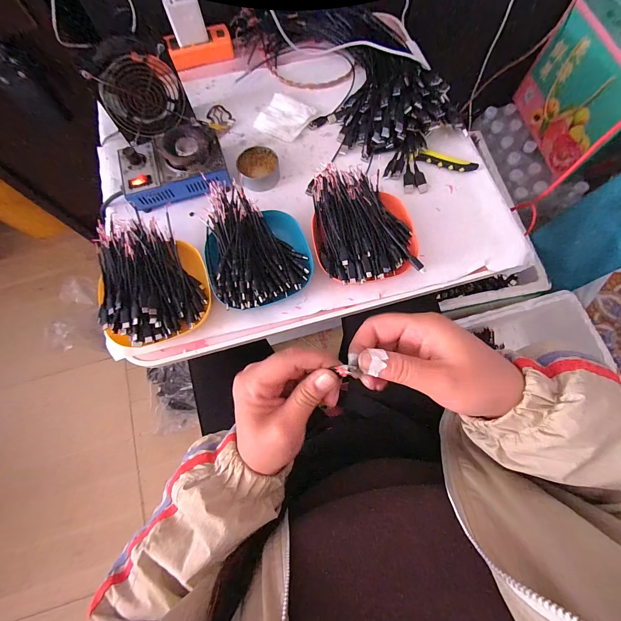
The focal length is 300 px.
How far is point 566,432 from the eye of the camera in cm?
18.5

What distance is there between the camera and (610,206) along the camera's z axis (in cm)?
60.2

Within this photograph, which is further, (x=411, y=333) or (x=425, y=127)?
(x=425, y=127)

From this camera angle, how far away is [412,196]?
0.46 m

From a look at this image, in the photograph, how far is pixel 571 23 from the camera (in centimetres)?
68.6

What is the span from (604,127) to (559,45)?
25.0cm

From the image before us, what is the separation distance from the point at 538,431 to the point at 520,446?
1.6cm

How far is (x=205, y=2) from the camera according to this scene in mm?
533

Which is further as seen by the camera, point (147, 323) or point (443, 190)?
point (443, 190)

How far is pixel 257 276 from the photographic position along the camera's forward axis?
14.80 inches

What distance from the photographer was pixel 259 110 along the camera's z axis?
0.53 meters

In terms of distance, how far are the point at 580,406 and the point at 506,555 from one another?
0.10 meters

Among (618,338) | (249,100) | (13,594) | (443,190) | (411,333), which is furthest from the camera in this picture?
(13,594)

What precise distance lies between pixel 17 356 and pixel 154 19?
125.6 cm

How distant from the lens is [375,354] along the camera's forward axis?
0.684 ft

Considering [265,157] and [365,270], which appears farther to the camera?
[265,157]

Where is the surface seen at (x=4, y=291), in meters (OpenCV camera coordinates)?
(-1.117, -0.068, 1.108)

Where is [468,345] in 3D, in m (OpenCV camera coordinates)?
(0.112, 0.025, 0.207)

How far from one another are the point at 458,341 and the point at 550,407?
2.93 inches

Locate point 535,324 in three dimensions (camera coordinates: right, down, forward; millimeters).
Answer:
(632, 42, 820)

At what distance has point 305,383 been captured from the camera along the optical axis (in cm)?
22.2

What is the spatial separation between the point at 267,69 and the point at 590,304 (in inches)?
33.98

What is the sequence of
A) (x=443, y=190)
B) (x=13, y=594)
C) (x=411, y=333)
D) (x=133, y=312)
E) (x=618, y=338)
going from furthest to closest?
(x=13, y=594) > (x=618, y=338) > (x=443, y=190) > (x=133, y=312) > (x=411, y=333)
